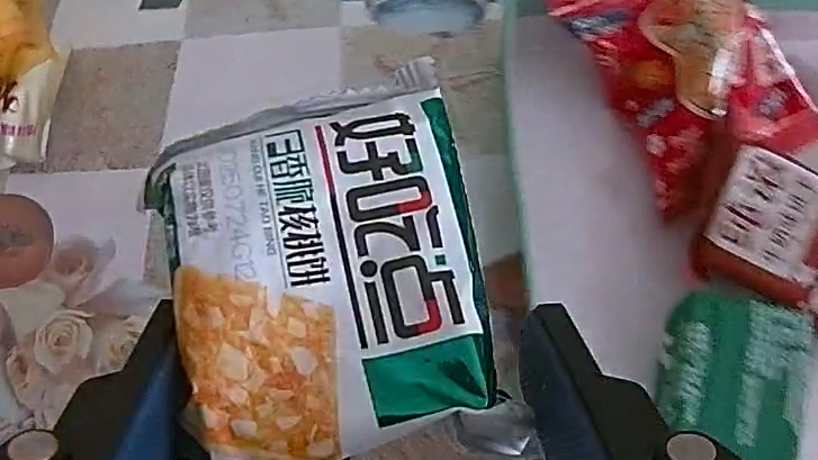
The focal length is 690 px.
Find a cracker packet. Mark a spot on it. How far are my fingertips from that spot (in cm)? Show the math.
Where the fingertips would meet: at (358, 322), depth ≈ 12.9 cm
Cracker packet: at (318, 224), depth ≈ 11.1 cm
Forward = object depth - fingertip depth = 11.1 - 12.9 = -1.8 cm
Right of the fingertips ≈ -0.7 cm
Down from the fingertips ≈ -2.2 cm
Straight-line distance = sqrt(forward^2 + right^2 + down^2) = sqrt((-1.8)^2 + (-0.7)^2 + (-2.2)^2) = 2.9 cm
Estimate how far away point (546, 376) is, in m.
0.10
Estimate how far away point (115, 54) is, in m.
0.28
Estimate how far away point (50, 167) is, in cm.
25.5
